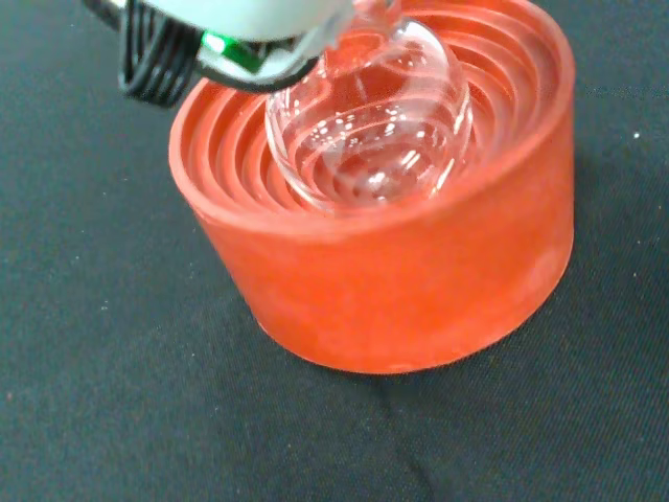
<question>What's the length of the vector from the round-bottom flask at (368, 127) to the red stand at (387, 273)? Answer in a sentence.</question>
<answer>The distance is about 0.041 metres.</answer>
<question>What's the length of the vector from the surface at (516, 255) to the surface at (436, 45)? Answer in a sentence.</question>
<answer>The distance is about 0.053 metres.</answer>
<question>What's the length of the vector from the surface at (114, 155) to the surface at (488, 231)? Answer in a sentence.</question>
<answer>The distance is about 0.172 metres.</answer>
<question>What's the length of the vector from the surface at (49, 433) to the surface at (204, 343)? Answer in a sentence.</question>
<answer>The distance is about 0.046 metres.</answer>
<question>Which is closer: the surface at (488, 231), the round-bottom flask at (368, 127)? Tell me briefly.</question>
<answer>Should be the surface at (488, 231).</answer>
<question>What's the z-distance of the red stand at (387, 273) from the camera? Tell me briefly.</question>
<answer>Roughly 0.128 metres.</answer>
<question>The surface at (1, 339) vs the surface at (516, 255): is the first one farther from the camera?</question>
<answer>yep</answer>
<question>Compute the depth of the surface at (114, 155) in camera coordinates. Answer in a sentence.</question>
<answer>That's 0.250 metres.</answer>
